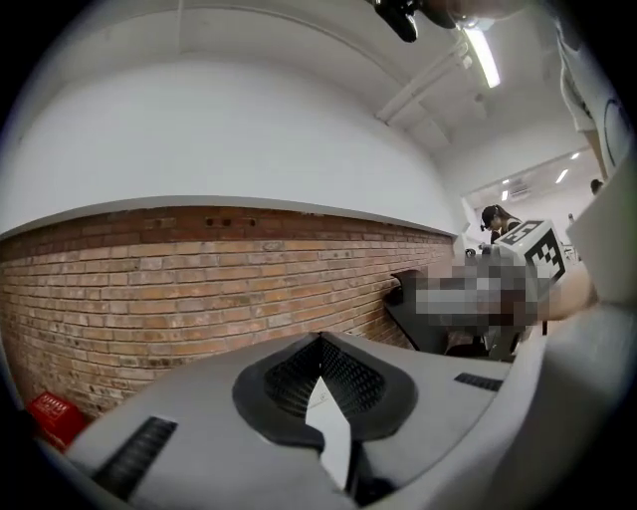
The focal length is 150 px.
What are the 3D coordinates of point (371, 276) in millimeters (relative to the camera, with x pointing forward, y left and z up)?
(981, -352, -146)

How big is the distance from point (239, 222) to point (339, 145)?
83.9 centimetres

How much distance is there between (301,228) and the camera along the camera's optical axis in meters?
0.802

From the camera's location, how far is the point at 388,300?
2.970ft

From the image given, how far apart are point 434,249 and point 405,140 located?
1.587m

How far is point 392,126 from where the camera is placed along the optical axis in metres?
1.599

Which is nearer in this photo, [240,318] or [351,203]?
[240,318]

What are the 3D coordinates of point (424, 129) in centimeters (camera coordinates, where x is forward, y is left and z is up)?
(173.9, -172.7, 206.9)

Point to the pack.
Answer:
(320, 401)

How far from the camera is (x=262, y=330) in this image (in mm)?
605

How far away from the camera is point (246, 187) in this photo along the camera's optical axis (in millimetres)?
557

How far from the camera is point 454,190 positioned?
2048 millimetres

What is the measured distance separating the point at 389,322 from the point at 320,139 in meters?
1.348

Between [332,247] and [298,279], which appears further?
[332,247]

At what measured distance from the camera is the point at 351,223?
0.987 metres

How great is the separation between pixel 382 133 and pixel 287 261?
173.1 cm

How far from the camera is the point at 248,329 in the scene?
579 millimetres

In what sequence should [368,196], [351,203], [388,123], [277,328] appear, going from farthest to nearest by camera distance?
[388,123]
[368,196]
[351,203]
[277,328]
